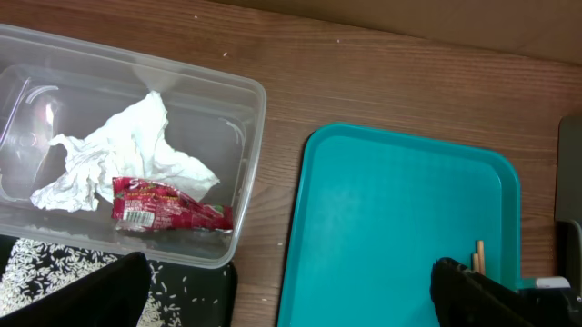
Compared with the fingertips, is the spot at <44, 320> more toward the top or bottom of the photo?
Bottom.

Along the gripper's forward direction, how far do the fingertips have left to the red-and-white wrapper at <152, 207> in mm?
202 mm.

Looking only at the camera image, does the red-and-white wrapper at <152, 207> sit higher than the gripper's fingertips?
Yes.

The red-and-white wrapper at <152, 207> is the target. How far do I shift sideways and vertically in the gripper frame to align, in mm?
Left 155 mm, down 115 mm.

